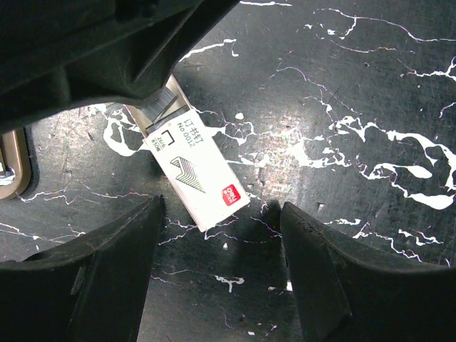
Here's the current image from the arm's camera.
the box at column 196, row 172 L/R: left
